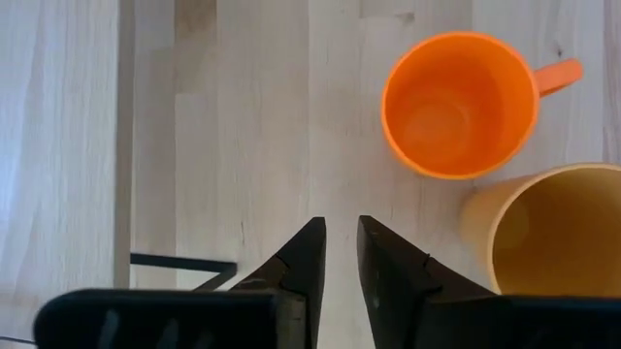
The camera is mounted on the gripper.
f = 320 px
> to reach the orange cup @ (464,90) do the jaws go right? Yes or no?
Yes.
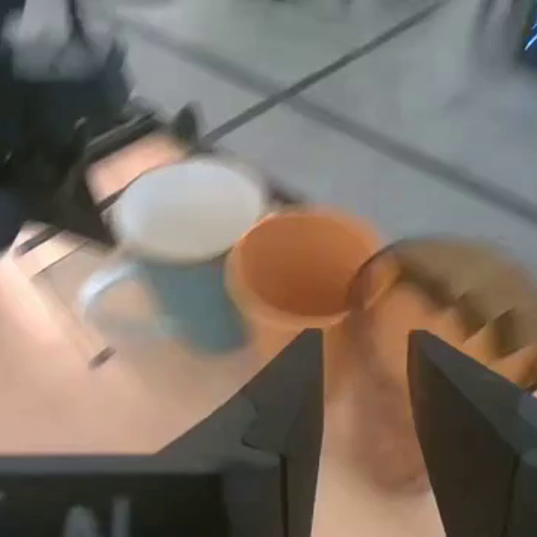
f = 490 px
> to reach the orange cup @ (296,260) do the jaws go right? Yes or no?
No.
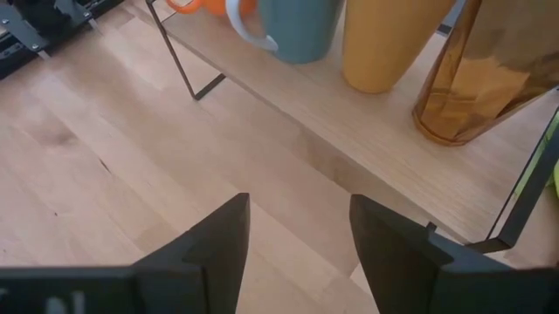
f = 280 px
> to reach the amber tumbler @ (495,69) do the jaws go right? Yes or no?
Yes.
